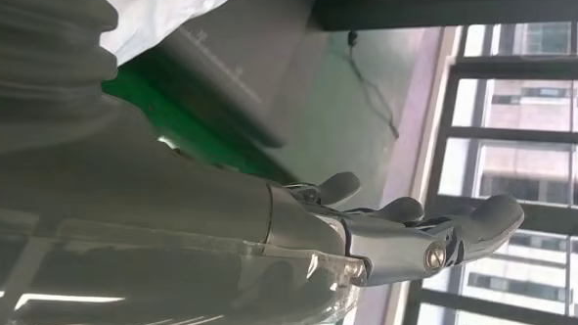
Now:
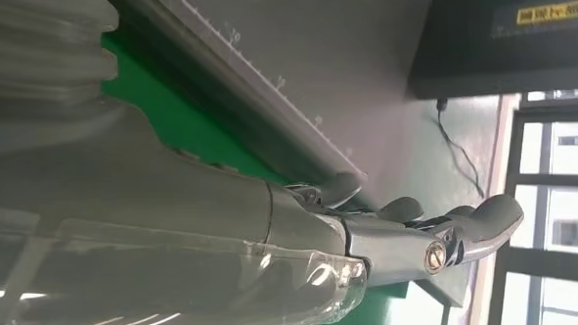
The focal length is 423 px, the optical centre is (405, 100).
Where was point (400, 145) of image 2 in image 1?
[300, 73]
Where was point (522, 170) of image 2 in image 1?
[454, 123]
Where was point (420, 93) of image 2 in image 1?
[324, 23]
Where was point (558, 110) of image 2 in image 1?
[493, 67]
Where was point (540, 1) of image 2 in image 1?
out of view
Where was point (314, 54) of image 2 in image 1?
out of view
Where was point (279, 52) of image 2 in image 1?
out of view
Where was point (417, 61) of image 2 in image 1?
out of view
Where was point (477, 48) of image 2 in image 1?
out of view
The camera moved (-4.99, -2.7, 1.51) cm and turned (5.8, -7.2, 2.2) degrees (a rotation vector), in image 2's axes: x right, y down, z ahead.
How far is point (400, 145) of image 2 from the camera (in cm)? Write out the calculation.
Same point in image 1: (300, 73)
Lens distortion: small
Corrected for the turn = (300, 73) rotated by (-5.8, 7.2, -2.2) degrees = (355, 119)
Disparity in x = 355 - 400 = -45 px
Pixels from centre = 355 - 405 = -50 px
Depth = (focal length * move right - pixels from centre * move ahead) / disparity = (423 * (-4.99) - (-50) * 1.51) / (-45) = (-2110.77 - (-75.5)) / (-45) = -2035.27 / (-45) = 45.2 cm
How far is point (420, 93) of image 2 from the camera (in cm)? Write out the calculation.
Same point in image 1: (324, 23)
Lens distortion: small
Corrected for the turn = (324, 23) rotated by (-5.8, 7.2, -2.2) degrees = (377, 70)
Disparity in x = 377 - 420 = -43 px
Pixels from centre = 377 - 405 = -28 px
Depth = (focal length * move right - pixels from centre * move ahead) / disparity = (423 * (-4.99) - (-28) * 1.51) / (-43) = (-2110.77 - (-42.28)) / (-43) = -2068.49 / (-43) = 48.1 cm
